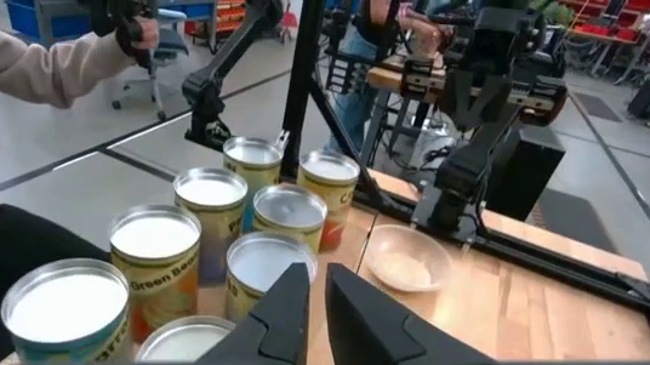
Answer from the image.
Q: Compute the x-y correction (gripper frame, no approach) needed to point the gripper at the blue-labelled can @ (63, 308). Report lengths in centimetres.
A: Left by 13.7 cm / down by 7.3 cm.
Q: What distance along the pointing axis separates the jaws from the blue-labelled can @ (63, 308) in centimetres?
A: 9.7 cm.
